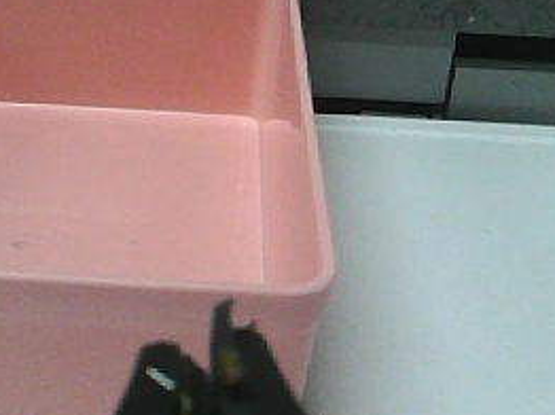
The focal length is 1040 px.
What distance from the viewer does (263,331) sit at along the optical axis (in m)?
0.28

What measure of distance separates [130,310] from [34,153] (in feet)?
0.90

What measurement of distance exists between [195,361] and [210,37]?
1.535ft

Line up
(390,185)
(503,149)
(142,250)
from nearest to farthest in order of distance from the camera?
(142,250) → (390,185) → (503,149)

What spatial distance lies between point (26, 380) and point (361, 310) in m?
0.19

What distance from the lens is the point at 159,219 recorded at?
0.49m

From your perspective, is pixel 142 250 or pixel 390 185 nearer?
pixel 142 250

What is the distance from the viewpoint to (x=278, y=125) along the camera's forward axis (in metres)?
0.46

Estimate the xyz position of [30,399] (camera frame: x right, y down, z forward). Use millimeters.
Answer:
(-70, 54, 296)

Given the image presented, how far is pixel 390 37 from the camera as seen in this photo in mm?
595

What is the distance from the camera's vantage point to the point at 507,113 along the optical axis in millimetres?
623

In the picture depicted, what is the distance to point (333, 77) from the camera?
2.003ft

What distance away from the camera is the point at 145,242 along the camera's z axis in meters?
0.47

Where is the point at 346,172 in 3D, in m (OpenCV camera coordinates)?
(0.036, -0.018, 0.548)

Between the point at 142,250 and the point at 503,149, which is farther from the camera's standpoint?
the point at 503,149

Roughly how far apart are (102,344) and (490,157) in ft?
1.11

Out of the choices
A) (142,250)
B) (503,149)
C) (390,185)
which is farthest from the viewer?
(503,149)

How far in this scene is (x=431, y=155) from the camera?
1.875ft

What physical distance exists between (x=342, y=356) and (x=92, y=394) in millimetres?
147

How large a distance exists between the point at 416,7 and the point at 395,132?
0.230 feet

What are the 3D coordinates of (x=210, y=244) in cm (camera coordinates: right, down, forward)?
(-3.0, 1.7, 47.4)

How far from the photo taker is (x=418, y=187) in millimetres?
539
